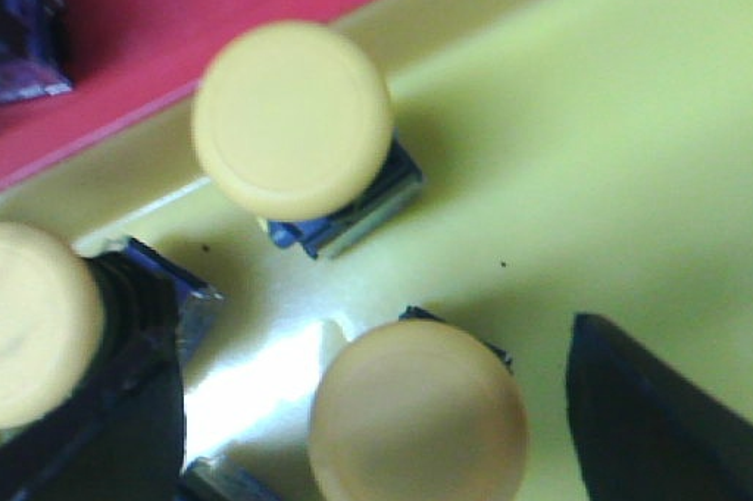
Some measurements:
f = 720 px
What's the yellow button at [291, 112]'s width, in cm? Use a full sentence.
The physical width of the yellow button at [291, 112] comes out to 3.8 cm.
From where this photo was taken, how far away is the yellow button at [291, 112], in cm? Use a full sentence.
The estimated depth of the yellow button at [291, 112] from the camera is 13.7 cm.
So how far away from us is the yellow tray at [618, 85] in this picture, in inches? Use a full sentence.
The camera is separated from the yellow tray at [618, 85] by 8.3 in.
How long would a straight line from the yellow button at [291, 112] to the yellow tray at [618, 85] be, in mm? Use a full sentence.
In the real scene, the yellow button at [291, 112] and the yellow tray at [618, 85] are separated by 114 mm, point to point.
